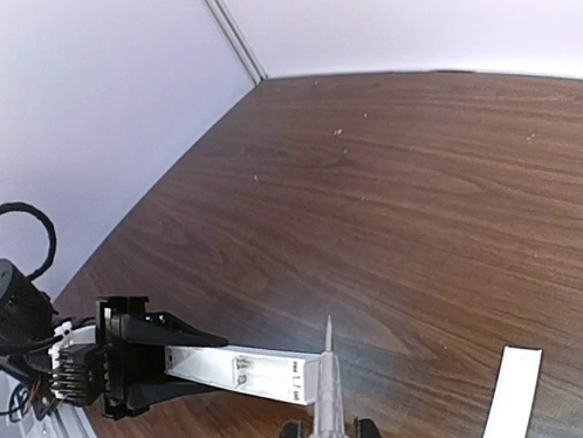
camera proximity the spot at (167, 183) vs the spot at (295, 165): the spot at (295, 165)
camera proximity the spot at (88, 337) vs the spot at (274, 294): the spot at (88, 337)
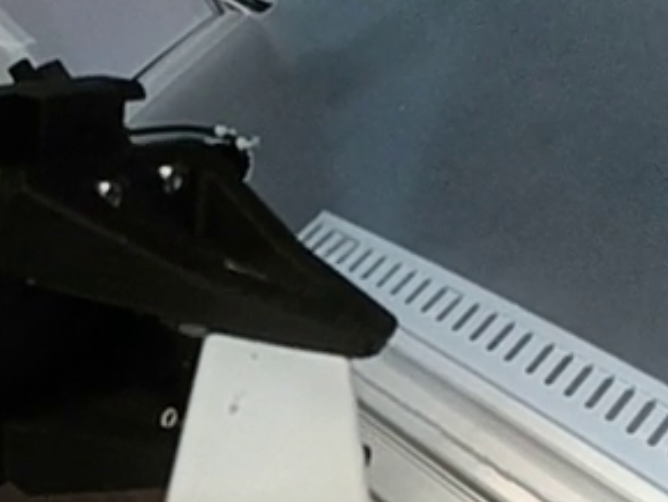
camera proximity the spot at (639, 436) vs the spot at (514, 269): the spot at (639, 436)
camera proximity the spot at (574, 301) vs the spot at (551, 96): the spot at (574, 301)
